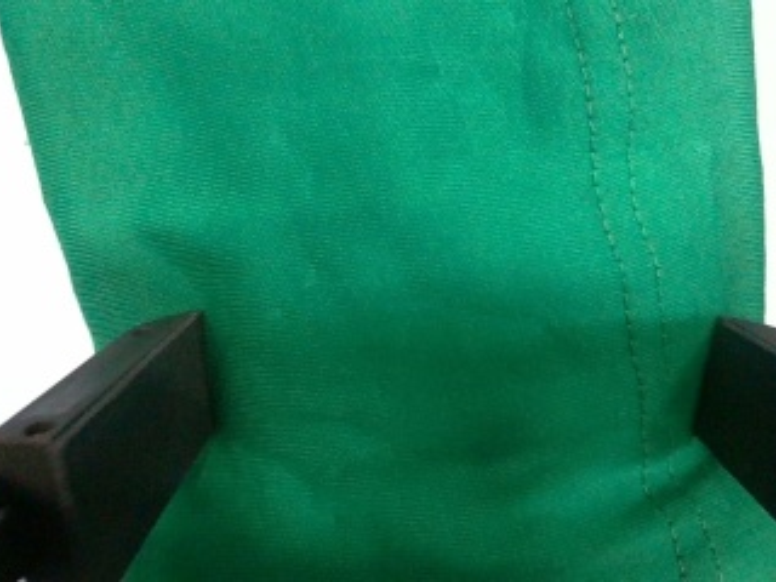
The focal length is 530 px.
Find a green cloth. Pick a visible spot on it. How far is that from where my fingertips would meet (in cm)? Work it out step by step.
Where the fingertips would meet: at (447, 321), depth ≈ 11.2 cm
Green cloth: at (408, 229), depth ≈ 8.1 cm
Forward = object depth - fingertip depth = 8.1 - 11.2 = -3.1 cm
Right of the fingertips ≈ -0.9 cm
Down from the fingertips ≈ -1.6 cm
Straight-line distance = √(forward² + right² + down²) = √((-3.1)² + (-0.9)² + (-1.6)²) = 3.6 cm
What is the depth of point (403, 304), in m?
0.08
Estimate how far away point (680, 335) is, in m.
0.08
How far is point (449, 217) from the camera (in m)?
0.08
